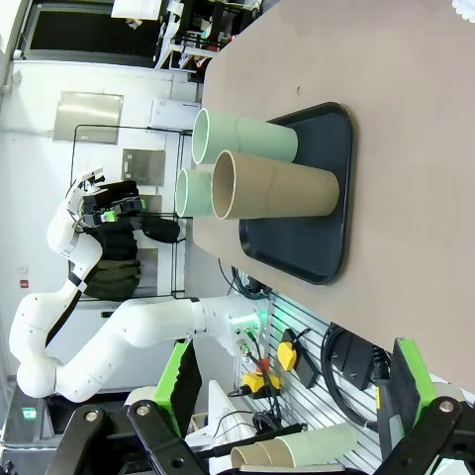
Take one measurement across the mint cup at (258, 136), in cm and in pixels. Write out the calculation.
Actual span: about 17.0 cm
Edges: (192, 136), (296, 136)
Span in the image = 296 - 192 = 104 px
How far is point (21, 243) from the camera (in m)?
3.43
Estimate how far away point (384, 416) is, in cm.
54.1
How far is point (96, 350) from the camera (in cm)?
80.0
